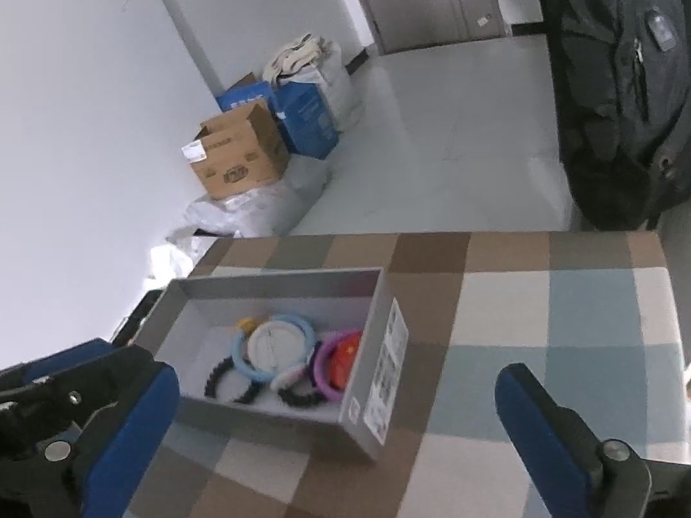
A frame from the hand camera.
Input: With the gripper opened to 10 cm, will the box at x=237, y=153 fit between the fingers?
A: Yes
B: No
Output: B: No
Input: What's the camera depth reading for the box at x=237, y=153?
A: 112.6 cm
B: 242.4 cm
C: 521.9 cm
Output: A: 112.6 cm
